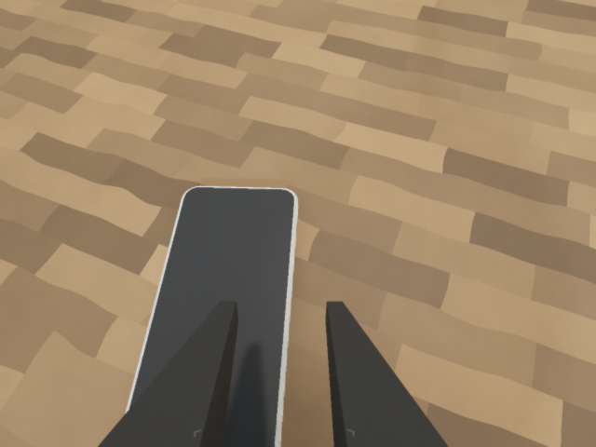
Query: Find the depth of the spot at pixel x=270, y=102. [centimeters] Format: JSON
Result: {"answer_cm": 27.3}
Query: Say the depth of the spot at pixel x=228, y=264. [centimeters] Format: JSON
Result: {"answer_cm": 20.0}
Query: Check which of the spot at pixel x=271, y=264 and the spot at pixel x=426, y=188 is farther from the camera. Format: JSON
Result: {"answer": "spot at pixel x=426, y=188"}
